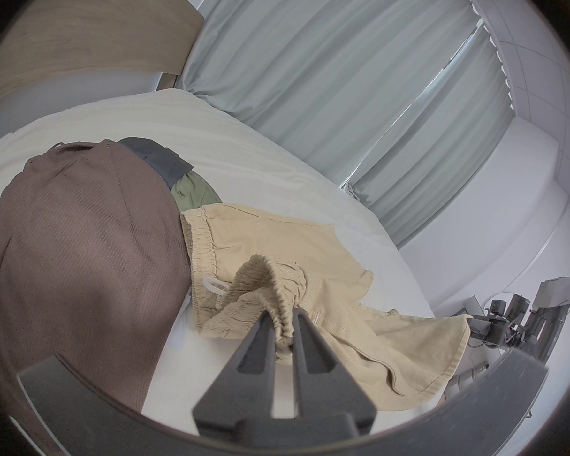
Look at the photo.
Along the viewing direction, how far away is the spot at pixel (374, 130)? 40.8 inches
How far from the camera would you say the spot at pixel (138, 259) is? 5.3 inches
How much distance separates the camera from the spot at pixel (136, 191)? 6.4 inches
Estimate how far the spot at pixel (345, 231) lies from the spot at pixel (138, 259) in the physical scene. 25.8 inches
Distance of the spot at pixel (345, 231) from the lens? 25.7 inches
What distance is the spot at pixel (183, 247) from the camera at? 7.6 inches
depth of the spot at pixel (240, 138) 26.5 inches
For this image, determine the depth of the spot at pixel (151, 298). 5.1 inches
